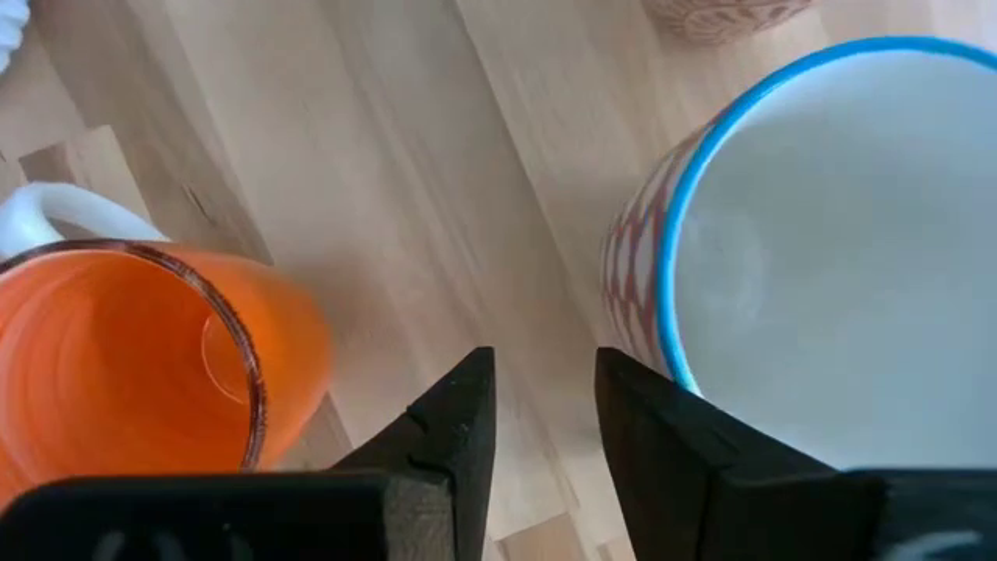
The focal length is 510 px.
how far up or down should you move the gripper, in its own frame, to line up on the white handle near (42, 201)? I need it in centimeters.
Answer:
2.6 up
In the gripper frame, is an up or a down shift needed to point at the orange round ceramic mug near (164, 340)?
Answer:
down
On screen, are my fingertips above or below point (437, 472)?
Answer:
Above.
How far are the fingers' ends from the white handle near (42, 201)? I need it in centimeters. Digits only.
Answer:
16.3
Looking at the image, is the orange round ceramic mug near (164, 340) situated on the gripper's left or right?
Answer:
left
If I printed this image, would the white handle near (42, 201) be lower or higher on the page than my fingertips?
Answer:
Higher.
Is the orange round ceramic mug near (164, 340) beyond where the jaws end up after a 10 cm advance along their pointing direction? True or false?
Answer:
False.
